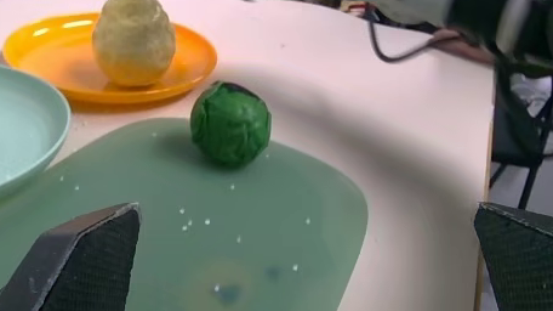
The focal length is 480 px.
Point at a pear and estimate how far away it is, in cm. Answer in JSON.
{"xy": [135, 41], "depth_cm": 39.2}
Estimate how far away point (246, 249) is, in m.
0.28
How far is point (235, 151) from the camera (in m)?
0.33
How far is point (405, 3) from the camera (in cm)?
34.0
